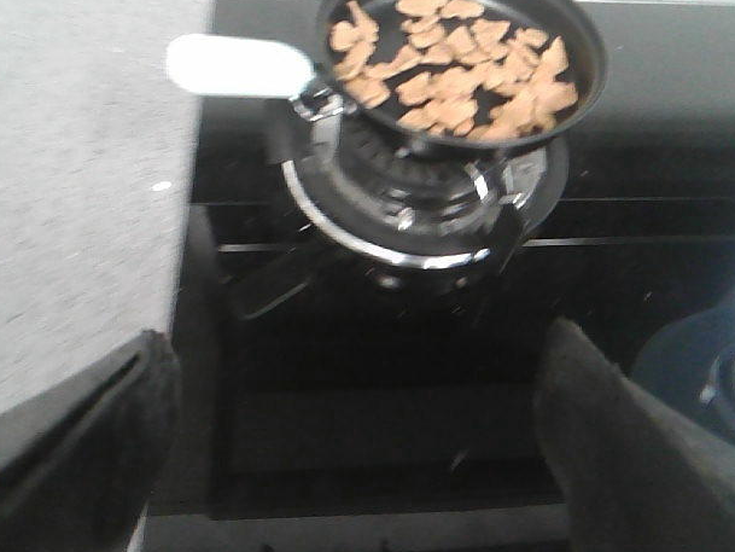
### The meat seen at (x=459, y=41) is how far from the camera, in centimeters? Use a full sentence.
Seen from the camera, the meat seen at (x=459, y=41) lies at a depth of 34.1 cm.

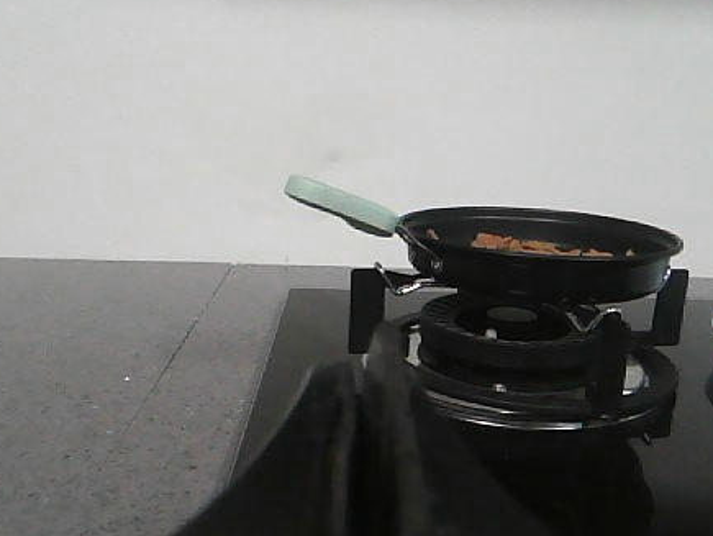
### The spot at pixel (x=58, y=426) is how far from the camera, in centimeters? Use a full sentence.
Seen from the camera, the spot at pixel (x=58, y=426) lies at a depth of 41.1 cm.

